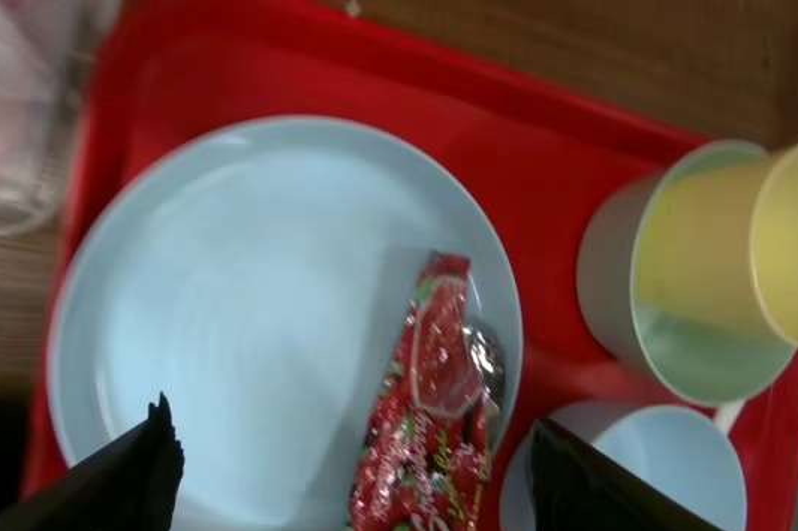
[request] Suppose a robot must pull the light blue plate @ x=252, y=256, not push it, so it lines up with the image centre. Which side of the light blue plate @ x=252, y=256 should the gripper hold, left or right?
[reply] right
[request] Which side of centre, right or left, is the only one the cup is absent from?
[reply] left
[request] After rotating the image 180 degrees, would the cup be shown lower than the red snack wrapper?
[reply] yes
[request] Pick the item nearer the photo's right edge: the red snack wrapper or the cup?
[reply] the cup
